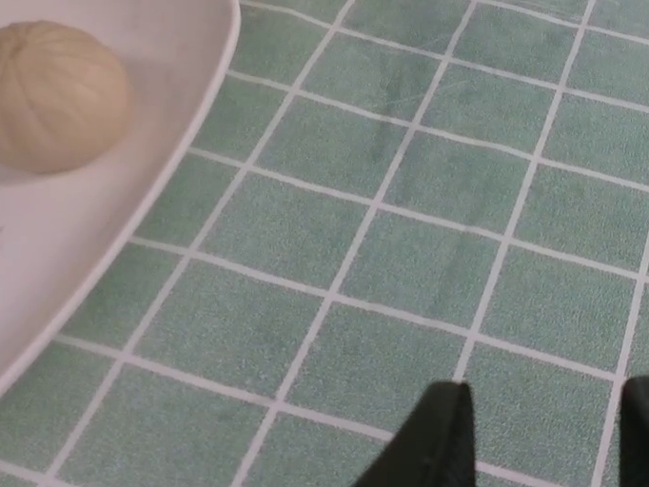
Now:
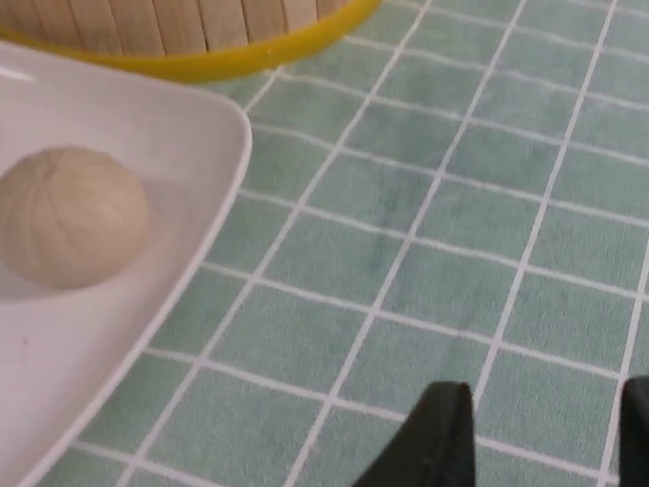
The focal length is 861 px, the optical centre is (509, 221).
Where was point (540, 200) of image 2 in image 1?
[554, 88]
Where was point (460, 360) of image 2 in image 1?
[468, 258]
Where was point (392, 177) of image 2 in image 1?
[394, 60]
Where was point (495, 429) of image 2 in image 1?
[505, 330]
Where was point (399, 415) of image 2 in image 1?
[403, 315]
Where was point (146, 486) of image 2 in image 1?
[135, 382]
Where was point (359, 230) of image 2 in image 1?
[359, 117]
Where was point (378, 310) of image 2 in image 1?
[380, 203]
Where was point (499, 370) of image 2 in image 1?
[510, 268]
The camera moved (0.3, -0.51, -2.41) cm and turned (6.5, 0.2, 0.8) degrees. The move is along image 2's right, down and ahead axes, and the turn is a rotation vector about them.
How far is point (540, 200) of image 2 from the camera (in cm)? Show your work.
In image 1: (554, 88)
Lens distortion: small
With the camera's turn undone = (554, 88) rotated by (-6.5, -0.2, -0.8) degrees = (549, 186)
Parallax in y = 186 - 200 = -14 px
Pixels from centre = 186 - 221 = -35 px
Depth = (focal length × move down - pixels from centre × move ahead) / parallax = (861 × (-0.51) - (-35) × (-2.41)) / (-14) = (-439.11 - 84.35) / (-14) = -523.46 / (-14) = 37.4 cm
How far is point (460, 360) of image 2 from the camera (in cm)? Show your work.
In image 1: (468, 258)
Lens distortion: small
With the camera's turn undone = (468, 258) rotated by (-6.5, -0.2, -0.8) degrees = (466, 357)
Parallax in x = 466 - 460 = 6 px, too small to triangulate
Depth by eye ≈ 31.4 cm
